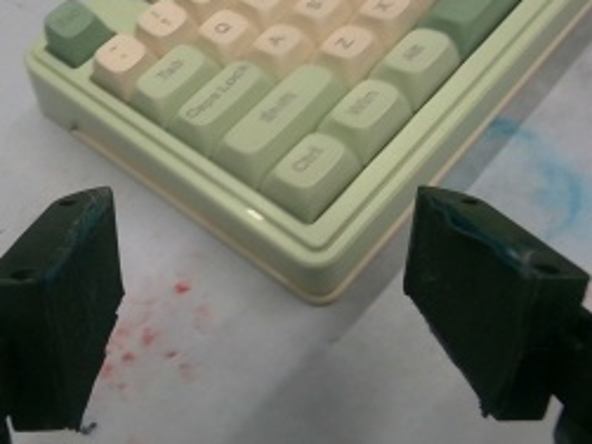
Q: To land on the keyboard located at 288,95, should the Ctrl key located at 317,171 move up or down on screen?
A: Up.
Q: Does the Ctrl key have a width above 4 cm? Reply YES or NO.
A: NO.
